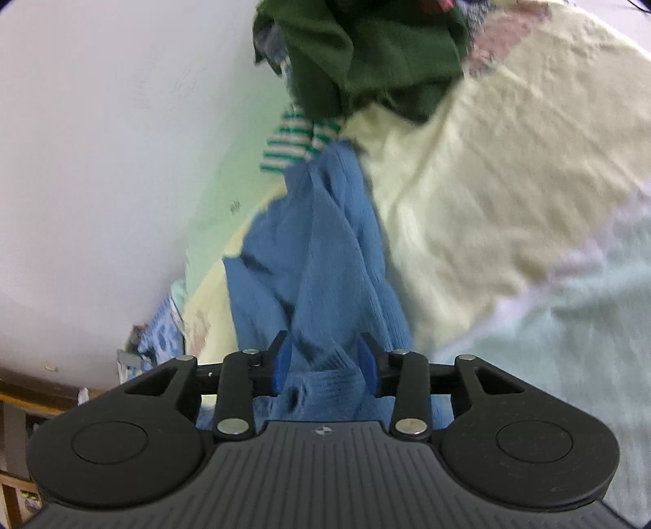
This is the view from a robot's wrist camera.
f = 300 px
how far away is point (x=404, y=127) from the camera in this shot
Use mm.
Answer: 254 mm.
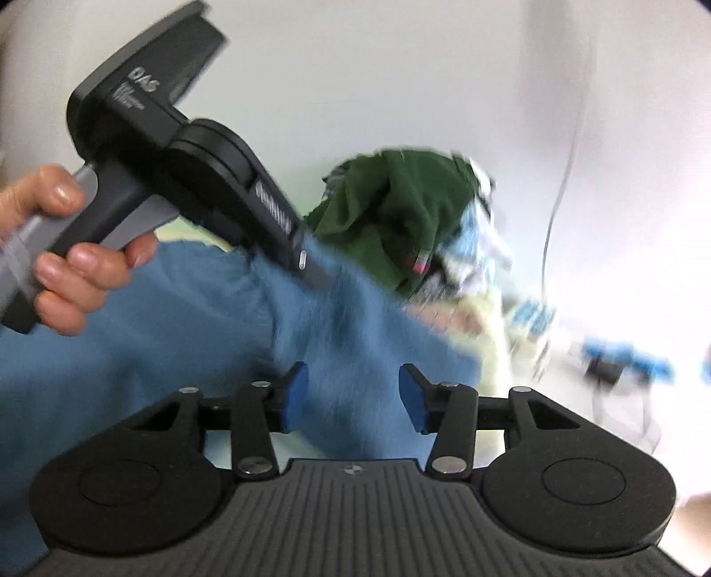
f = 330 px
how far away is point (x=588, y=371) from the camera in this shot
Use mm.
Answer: 507 mm.
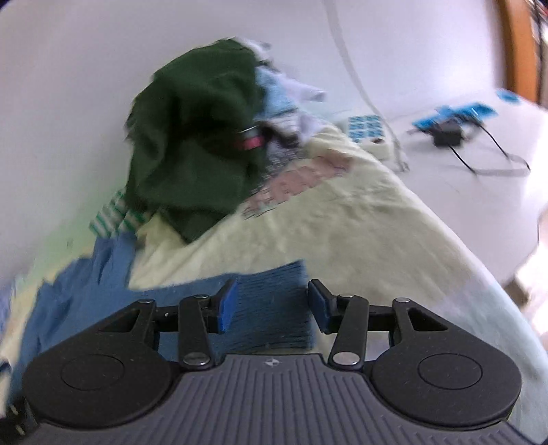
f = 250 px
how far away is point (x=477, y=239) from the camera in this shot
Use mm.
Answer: 266 mm.
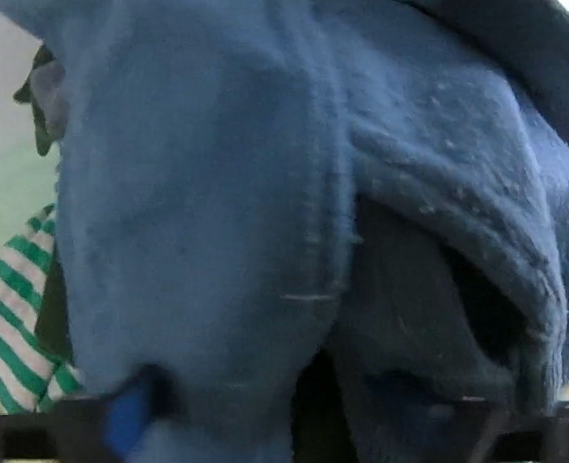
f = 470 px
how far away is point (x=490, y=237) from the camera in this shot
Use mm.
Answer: 100 mm.
